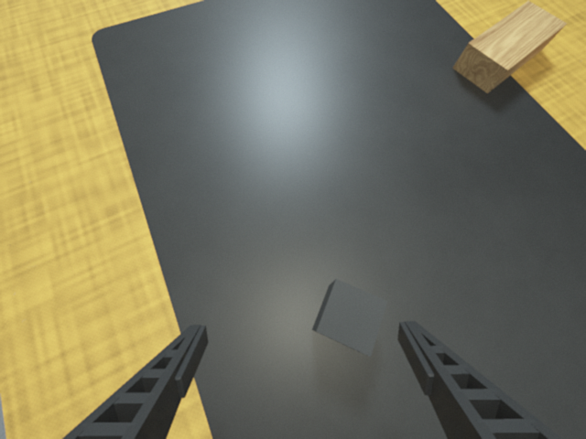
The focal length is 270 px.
Prompt: Checking: how far is the spot at (413,215) from my camera right now?
Response: about 19.1 centimetres

Prompt: At what distance from the camera does the spot at (110,358) appear?
Response: about 15.8 centimetres

Prompt: Is the spot at (311,415) in front of the spot at (158,73), as seen from the camera?
Response: yes

Prompt: More than 10 centimetres between the camera and the spot at (128,117)?
Response: yes

Prompt: The block at (507,46) to the spot at (311,415), how far?
Response: about 30.6 centimetres

Prompt: Work out how far the block at (507,46) is from the camera's viewpoint.
Response: about 21.9 centimetres

Prompt: Could you tell me how far apart the spot at (531,78) and the spot at (110,358) really are?
Response: about 38.9 centimetres

